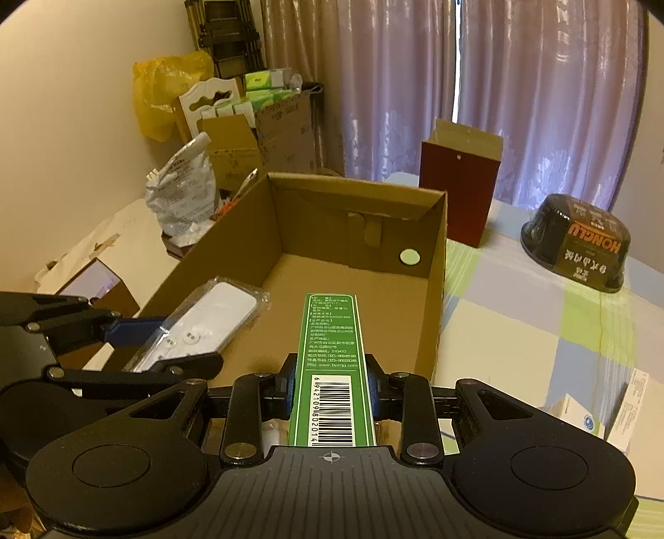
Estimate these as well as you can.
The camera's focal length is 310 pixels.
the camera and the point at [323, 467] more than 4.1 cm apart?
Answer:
yes
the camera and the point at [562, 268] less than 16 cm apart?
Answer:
no
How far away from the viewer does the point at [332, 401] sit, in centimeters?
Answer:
~9.7 cm
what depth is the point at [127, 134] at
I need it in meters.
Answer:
~1.059 m
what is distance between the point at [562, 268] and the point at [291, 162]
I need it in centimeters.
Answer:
~102.5 cm
